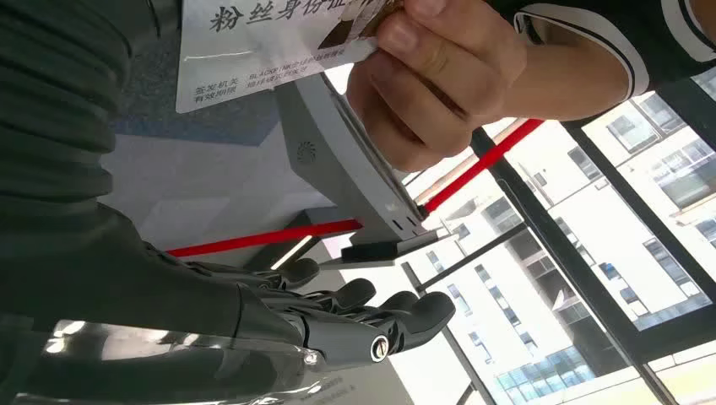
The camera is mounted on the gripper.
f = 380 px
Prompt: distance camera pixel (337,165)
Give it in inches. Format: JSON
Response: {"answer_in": 51.4}

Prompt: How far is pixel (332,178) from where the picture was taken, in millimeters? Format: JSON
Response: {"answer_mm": 1323}

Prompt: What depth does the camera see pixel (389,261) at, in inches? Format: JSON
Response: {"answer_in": 45.0}

